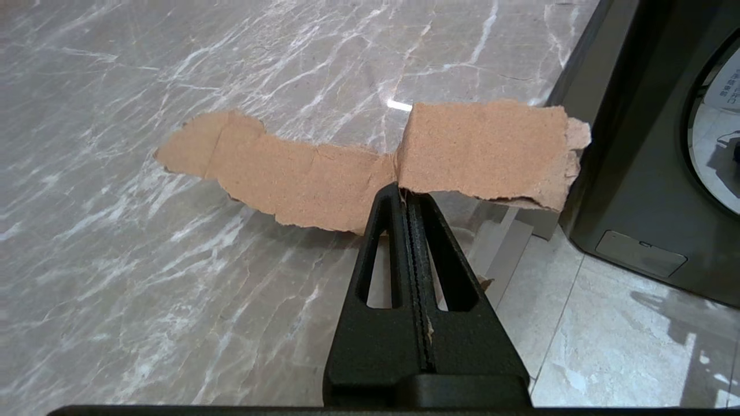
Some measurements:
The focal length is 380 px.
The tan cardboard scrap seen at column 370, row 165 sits 12.9 cm from the camera.
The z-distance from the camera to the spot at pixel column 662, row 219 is 68.8 cm.
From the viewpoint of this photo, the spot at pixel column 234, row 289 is 14.2 cm away.
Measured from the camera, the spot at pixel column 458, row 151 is 10.0 cm away.
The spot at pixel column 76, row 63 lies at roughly 31.5 cm from the camera.
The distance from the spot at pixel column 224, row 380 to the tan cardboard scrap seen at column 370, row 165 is 8.5 cm.
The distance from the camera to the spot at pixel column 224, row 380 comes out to 12.1 cm.
